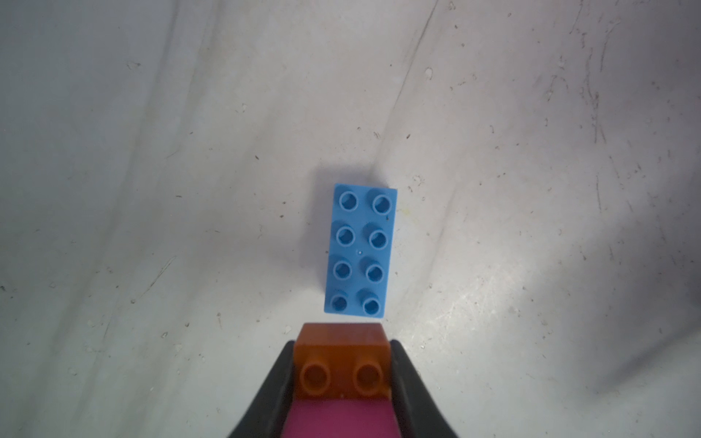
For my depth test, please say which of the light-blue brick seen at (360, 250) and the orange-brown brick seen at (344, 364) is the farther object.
the light-blue brick
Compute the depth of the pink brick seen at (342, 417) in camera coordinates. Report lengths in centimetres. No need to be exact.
approximately 7 cm
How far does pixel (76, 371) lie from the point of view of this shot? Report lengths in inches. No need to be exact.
approximately 6 in
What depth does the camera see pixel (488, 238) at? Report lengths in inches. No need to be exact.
approximately 6 in
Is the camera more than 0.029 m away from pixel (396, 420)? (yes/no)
yes
